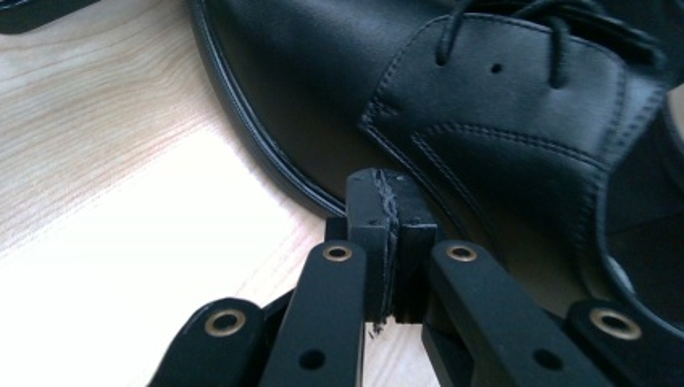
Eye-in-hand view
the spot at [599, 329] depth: 5.7 centimeters
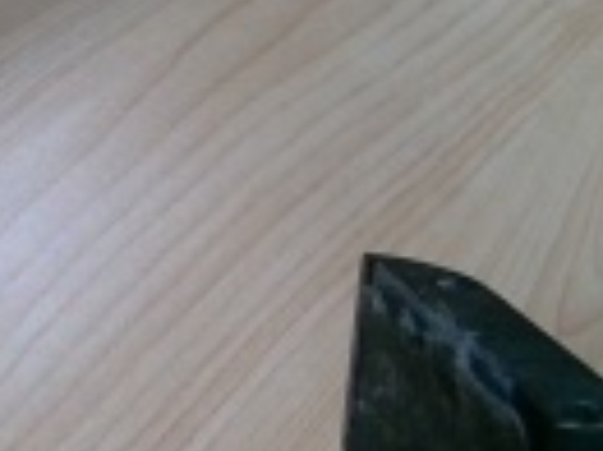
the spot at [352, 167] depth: 28.6 centimeters
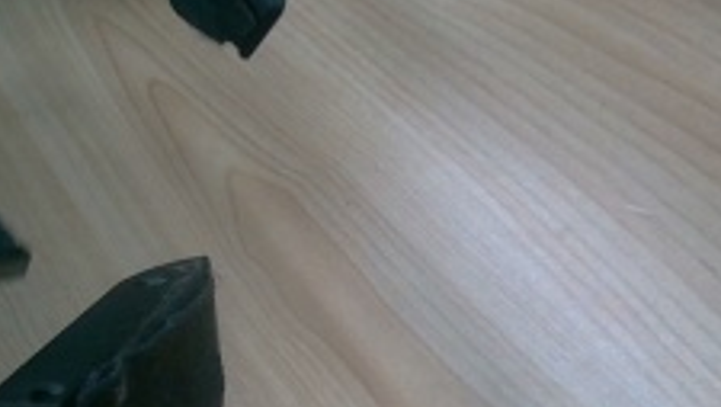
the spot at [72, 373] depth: 6.8 centimeters
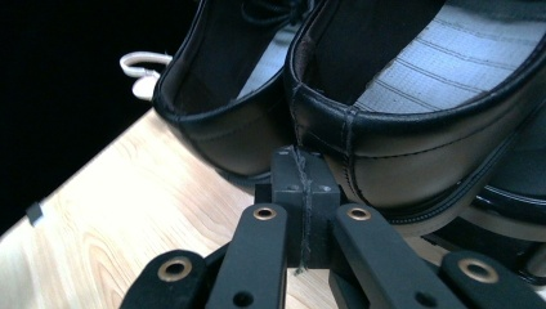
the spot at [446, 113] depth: 7.1 centimeters
